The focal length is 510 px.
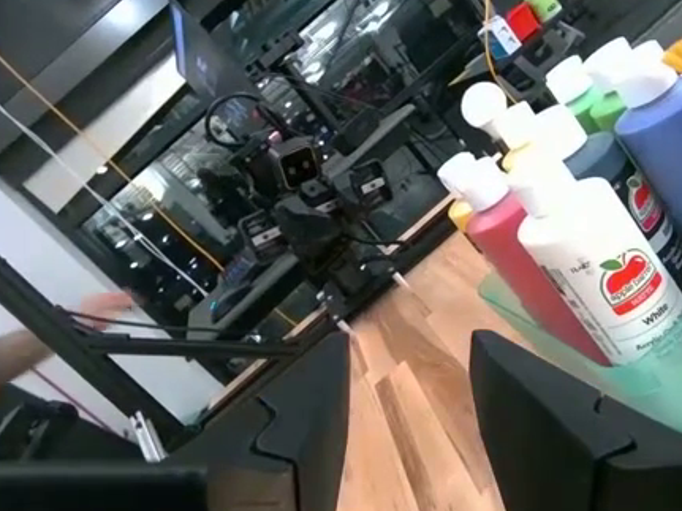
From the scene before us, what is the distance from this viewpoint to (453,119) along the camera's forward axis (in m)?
3.699

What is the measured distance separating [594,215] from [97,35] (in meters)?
3.789

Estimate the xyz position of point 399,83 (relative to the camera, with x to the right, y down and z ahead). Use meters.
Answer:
(0.426, -1.237, 3.677)

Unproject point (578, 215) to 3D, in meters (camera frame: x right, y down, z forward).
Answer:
(0.110, -0.018, 0.231)

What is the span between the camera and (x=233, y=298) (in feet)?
3.899

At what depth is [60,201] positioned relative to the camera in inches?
136.90

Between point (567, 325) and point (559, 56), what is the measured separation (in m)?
3.134

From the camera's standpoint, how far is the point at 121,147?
11.363 ft

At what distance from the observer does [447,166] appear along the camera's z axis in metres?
0.365

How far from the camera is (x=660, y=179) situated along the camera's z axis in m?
0.267

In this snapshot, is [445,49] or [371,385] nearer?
[371,385]

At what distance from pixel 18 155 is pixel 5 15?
85.4 centimetres

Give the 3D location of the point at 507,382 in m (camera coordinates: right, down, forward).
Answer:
(0.027, 0.021, 0.082)

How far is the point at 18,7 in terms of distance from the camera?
3276 mm

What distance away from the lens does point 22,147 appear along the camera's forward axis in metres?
3.416

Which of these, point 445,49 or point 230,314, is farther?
point 445,49

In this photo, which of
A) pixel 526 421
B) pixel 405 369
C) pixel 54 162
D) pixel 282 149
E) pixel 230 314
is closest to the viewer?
pixel 526 421

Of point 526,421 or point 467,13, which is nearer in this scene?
point 526,421

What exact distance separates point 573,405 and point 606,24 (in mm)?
4159

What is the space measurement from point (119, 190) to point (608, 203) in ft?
11.944

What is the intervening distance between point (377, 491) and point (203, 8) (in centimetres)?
362.6

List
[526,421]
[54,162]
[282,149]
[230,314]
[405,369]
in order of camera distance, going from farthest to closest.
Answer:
[54,162] → [230,314] → [282,149] → [405,369] → [526,421]

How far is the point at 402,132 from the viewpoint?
4.007 feet
